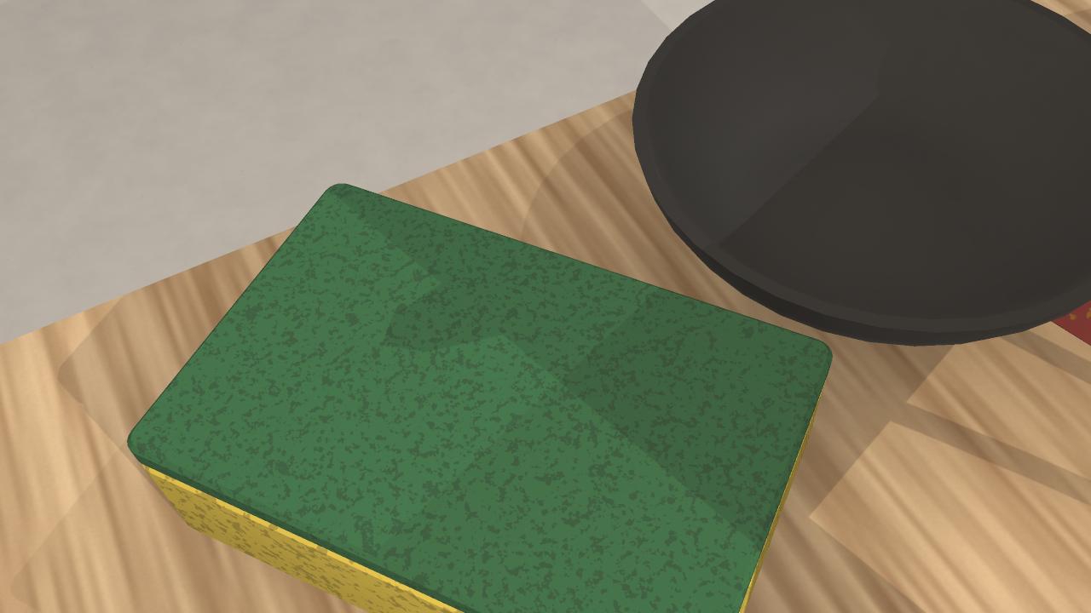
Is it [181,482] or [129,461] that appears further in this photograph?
[129,461]

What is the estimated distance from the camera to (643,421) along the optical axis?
17.8 cm

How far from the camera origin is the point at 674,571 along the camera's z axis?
0.529 ft

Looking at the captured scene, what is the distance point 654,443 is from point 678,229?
0.054m

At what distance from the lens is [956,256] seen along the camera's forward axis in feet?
0.767

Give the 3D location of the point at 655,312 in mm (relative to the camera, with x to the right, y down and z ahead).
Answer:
(21, 1, 192)

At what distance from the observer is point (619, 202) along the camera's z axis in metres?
0.255

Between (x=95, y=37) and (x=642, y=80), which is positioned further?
(x=95, y=37)

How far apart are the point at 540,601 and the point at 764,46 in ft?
0.531

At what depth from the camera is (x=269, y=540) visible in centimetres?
18.5

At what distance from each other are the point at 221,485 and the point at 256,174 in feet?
4.594

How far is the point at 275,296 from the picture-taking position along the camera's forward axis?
0.199m

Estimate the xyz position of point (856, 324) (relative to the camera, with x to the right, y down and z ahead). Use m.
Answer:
(0.059, 0.003, 0.193)

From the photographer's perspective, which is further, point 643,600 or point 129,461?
point 129,461

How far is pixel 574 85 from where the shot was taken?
5.207 ft

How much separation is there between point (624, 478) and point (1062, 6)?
214 millimetres

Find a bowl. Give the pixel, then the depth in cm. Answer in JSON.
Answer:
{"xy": [879, 161], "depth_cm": 25.3}

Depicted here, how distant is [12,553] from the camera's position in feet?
0.677
